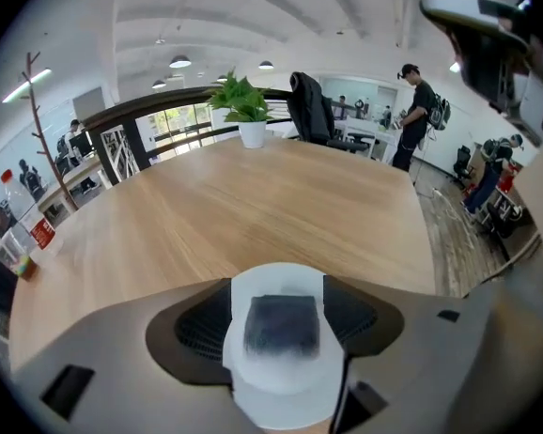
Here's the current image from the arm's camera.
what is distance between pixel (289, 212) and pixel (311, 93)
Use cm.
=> 110.2 centimeters.
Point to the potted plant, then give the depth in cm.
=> (245, 107), 41.8 centimeters
